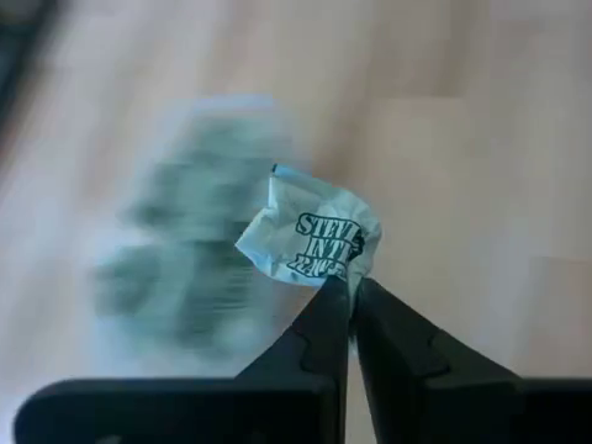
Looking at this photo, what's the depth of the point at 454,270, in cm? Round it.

18

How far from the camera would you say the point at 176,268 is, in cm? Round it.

18

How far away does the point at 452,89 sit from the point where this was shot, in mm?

204

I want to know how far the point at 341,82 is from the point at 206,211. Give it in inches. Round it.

4

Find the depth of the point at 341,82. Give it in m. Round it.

0.24

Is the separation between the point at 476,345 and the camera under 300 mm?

yes

